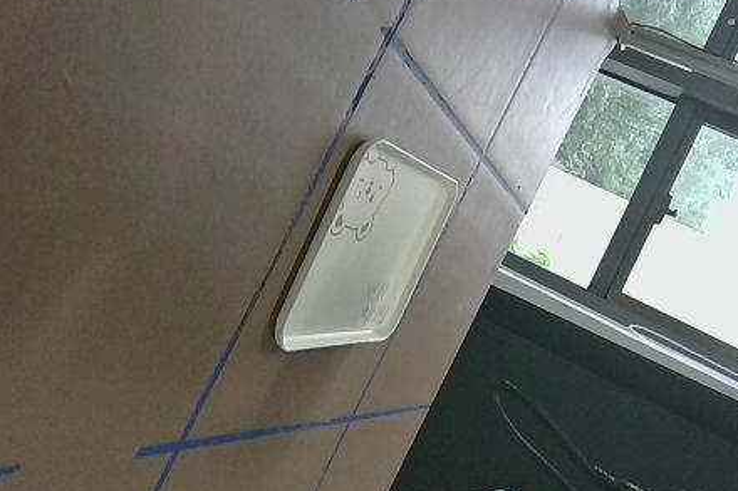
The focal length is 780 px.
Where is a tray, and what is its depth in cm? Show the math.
Position in the image: (393, 201)
Edge pixels: (324, 345), (414, 157)
Span in pixels = √((414 - 324)² + (345 - 157)²) = 208 px
True span ≈ 22.5 cm
Depth = focal length · true span / span in pixels = 780 · 22.5 / 208 = 84.4 cm
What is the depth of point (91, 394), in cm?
52.6
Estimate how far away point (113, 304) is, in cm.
50.8
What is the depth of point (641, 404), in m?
2.174
